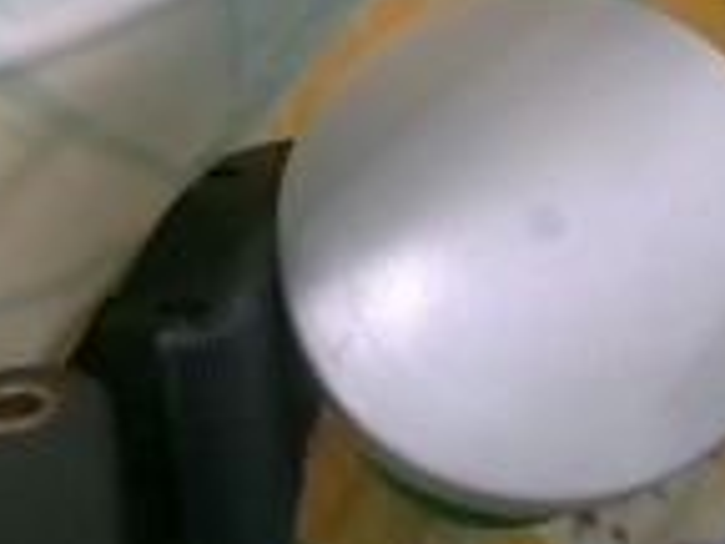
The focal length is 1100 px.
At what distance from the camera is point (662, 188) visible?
7.7 centimetres

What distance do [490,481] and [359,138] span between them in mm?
27

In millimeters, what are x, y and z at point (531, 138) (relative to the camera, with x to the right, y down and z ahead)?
(12, -9, 79)

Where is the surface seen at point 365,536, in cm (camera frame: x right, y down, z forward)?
(0.1, 3.6, 14.8)

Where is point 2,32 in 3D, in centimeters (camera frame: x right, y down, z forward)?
(-2.1, -1.4, 6.7)

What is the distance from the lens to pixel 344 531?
0.148 m

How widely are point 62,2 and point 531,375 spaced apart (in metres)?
0.037

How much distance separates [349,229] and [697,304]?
25mm

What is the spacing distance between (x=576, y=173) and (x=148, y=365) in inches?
1.30

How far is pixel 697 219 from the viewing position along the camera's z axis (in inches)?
3.02

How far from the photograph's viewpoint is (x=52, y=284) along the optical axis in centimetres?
8.0

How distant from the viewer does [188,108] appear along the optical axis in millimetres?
79

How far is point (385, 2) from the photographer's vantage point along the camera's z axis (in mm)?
201

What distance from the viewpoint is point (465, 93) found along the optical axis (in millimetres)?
81

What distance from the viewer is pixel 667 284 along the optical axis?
75 millimetres

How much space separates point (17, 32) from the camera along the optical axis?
0.067 meters

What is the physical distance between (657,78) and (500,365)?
0.025 meters
